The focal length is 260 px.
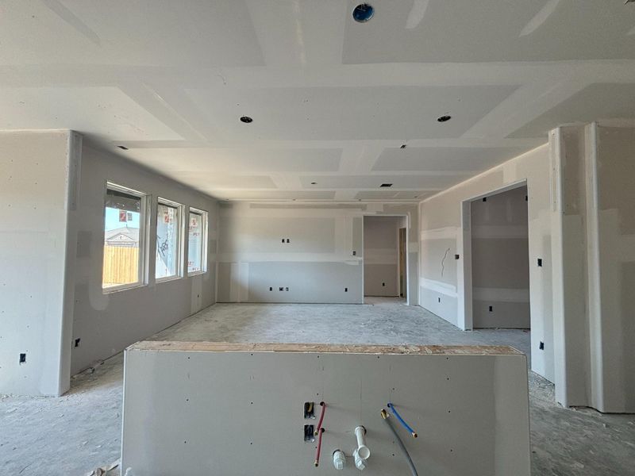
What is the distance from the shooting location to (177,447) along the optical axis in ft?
4.02

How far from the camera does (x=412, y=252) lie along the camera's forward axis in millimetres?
6070

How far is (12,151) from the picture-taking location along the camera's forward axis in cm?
236

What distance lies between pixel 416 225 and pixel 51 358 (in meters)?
6.22

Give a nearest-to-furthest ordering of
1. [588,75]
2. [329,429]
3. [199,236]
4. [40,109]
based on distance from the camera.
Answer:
[329,429], [588,75], [40,109], [199,236]

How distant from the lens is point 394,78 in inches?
62.8

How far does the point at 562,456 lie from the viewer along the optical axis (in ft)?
5.39

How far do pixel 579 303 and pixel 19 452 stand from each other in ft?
13.9

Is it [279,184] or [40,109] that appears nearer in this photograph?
[40,109]

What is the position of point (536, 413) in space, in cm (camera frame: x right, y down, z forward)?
(179, 144, 209)

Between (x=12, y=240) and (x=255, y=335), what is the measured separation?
2.75m

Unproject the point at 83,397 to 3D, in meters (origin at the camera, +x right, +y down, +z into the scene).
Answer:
(-2.04, 1.39, 2.23)

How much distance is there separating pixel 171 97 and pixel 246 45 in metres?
0.81

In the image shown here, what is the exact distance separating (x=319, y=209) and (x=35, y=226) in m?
4.69

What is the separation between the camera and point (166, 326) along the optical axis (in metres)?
4.06

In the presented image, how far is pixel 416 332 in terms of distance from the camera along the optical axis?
403 cm

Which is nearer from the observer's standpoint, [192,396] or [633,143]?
[192,396]

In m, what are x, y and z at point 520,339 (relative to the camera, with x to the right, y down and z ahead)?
(2.97, 1.48, 3.74)

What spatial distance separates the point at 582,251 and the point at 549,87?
144 centimetres

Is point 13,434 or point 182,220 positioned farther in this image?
point 182,220

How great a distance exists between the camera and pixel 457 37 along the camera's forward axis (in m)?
1.28

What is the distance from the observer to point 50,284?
231 centimetres

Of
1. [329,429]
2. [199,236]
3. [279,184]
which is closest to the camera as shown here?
[329,429]
